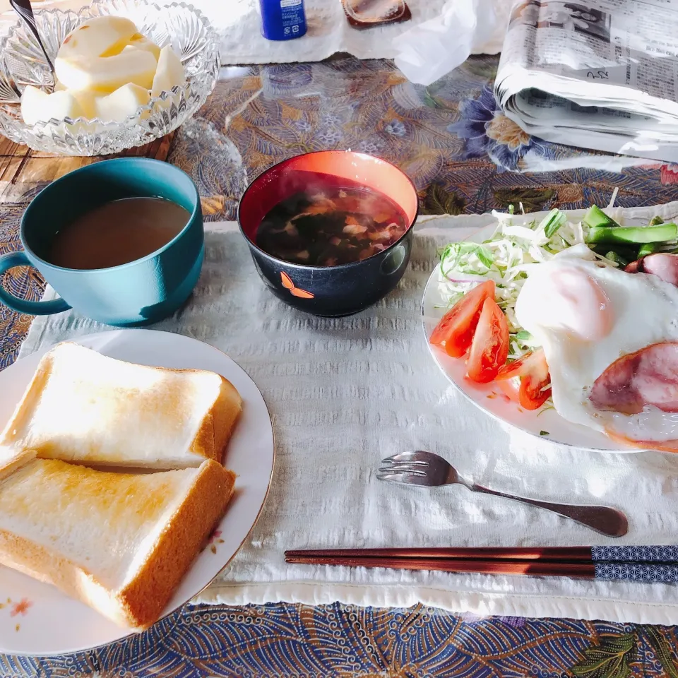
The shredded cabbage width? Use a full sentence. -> Edge to edge, the shredded cabbage spans 9.3cm.
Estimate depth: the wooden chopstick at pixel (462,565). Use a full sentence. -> Judging by eye, the wooden chopstick at pixel (462,565) is 45.1cm from the camera.
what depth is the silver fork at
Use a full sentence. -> From the viewpoint of this photo, the silver fork is 48.5cm away.
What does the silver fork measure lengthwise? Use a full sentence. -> Judging from the image, the silver fork is about 14.5cm long.
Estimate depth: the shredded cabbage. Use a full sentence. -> Measured from the camera, the shredded cabbage is 55.5cm away.
